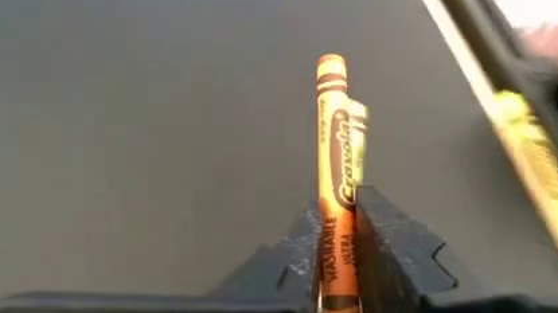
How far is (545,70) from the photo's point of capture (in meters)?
0.18

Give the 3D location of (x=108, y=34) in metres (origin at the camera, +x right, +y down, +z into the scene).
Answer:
(-0.069, -0.050, 0.174)

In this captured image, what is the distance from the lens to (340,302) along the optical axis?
0.293ft

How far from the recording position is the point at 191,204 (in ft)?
0.50

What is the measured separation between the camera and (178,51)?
176 mm

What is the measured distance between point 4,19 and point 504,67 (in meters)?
0.21

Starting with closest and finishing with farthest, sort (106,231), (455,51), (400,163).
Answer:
1. (106,231)
2. (400,163)
3. (455,51)

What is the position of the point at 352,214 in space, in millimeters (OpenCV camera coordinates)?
(16, 13, 96)

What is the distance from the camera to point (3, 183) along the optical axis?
14.6cm

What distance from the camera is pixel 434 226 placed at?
16.2 centimetres

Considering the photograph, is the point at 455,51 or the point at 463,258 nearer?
the point at 463,258

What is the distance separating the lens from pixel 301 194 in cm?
16.0

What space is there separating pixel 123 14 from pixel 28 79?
0.149 ft

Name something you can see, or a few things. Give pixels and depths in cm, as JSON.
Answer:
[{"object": "orange crayon", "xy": [332, 179], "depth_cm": 10.0}]

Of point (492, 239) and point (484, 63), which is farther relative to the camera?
point (484, 63)

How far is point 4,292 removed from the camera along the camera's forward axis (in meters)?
0.13

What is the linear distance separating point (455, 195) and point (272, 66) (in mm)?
89

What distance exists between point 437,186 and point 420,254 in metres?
0.11
